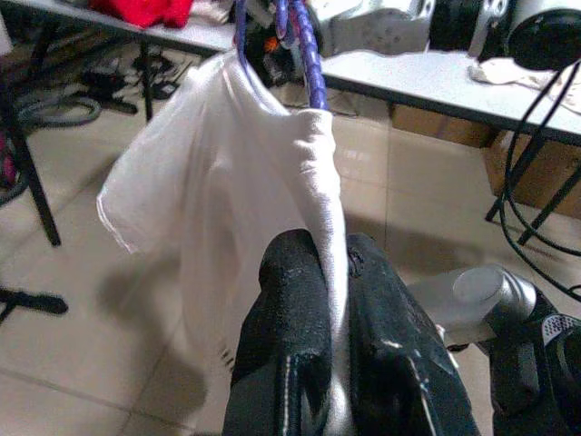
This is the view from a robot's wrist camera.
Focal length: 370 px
* **the spot at pixel column 317, row 258 vs the spot at pixel column 48, row 227 closest:** the spot at pixel column 317, row 258
* **dist the spot at pixel column 48, row 227 to the spot at pixel column 32, row 225:** 13.5 cm
* **the spot at pixel column 325, row 228 camera distance:** 7.4 cm
